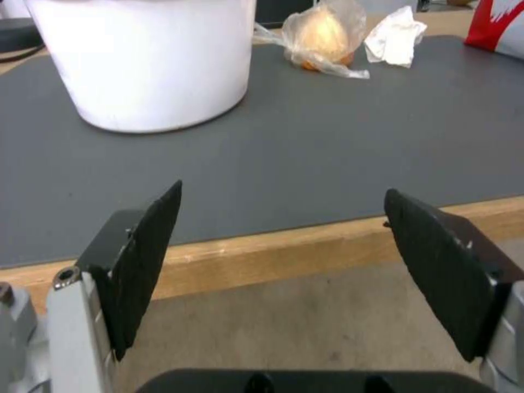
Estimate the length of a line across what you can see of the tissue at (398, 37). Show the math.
Physical size: about 6.0 cm
Opposite edges: (374, 27), (414, 44)
Size in the image = sqrt((414 - 374)^2 + (44 - 27)^2) = 43 px
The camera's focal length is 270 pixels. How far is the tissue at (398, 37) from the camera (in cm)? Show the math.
Distance = focal length * physical size / size in the image = 270 * 6.0 / 43 = 37.7 cm
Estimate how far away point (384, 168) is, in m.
0.206
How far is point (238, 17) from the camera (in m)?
0.229
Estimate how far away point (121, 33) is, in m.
0.190
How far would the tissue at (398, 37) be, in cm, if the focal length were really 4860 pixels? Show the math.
Distance = focal length * physical size / size in the image = 4860 * 6.0 / 43 = 678.1 cm
